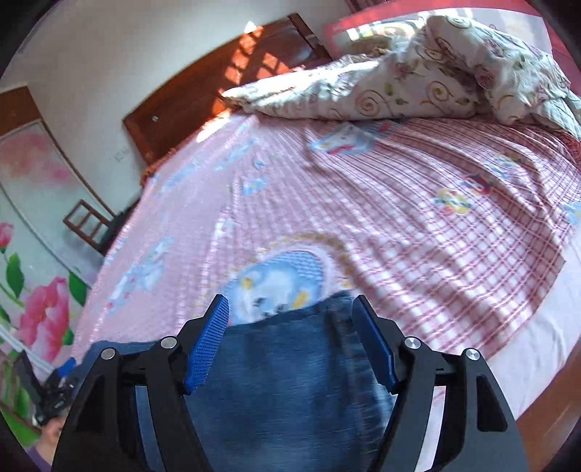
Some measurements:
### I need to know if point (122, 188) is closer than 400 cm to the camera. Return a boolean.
true

